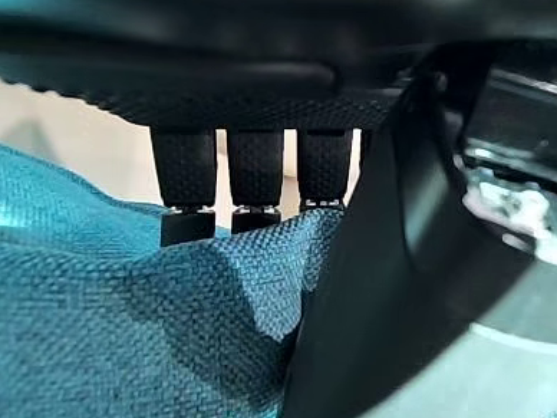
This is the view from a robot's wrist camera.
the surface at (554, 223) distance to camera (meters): 0.06
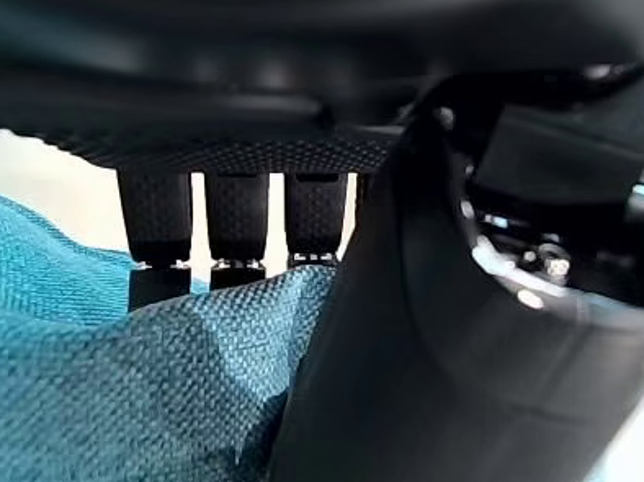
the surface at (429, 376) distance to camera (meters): 0.07
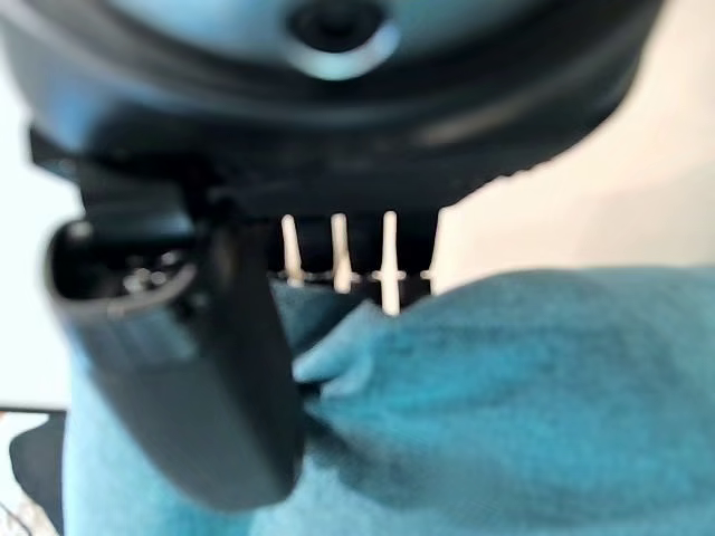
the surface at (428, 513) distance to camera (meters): 0.10
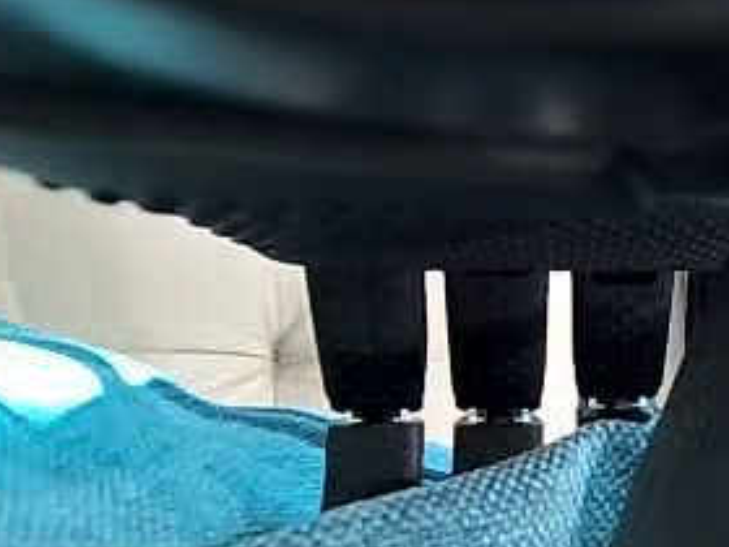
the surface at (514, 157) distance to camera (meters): 0.06
